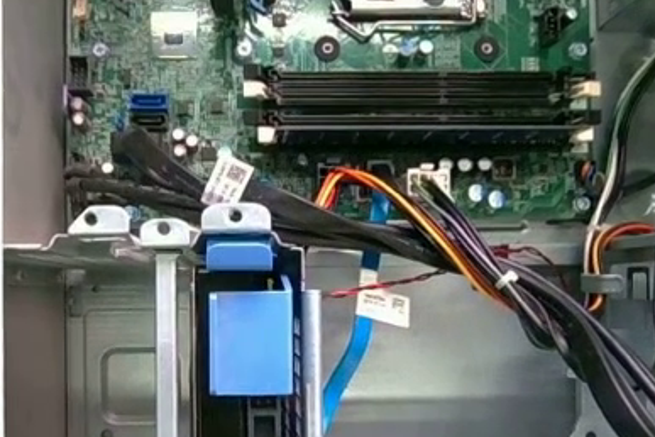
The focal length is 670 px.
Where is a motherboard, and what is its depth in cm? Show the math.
Location: (305, 21)
Edges: (68, 44), (589, 44)
Apparent size = 589 - 68 = 521 px
Physical size ~ 24.2 cm
Depth = focal length * physical size / apparent size = 670 * 24.2 / 521 = 31.1 cm
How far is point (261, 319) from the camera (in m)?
0.17
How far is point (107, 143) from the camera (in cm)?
30.6
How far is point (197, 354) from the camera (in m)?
0.17
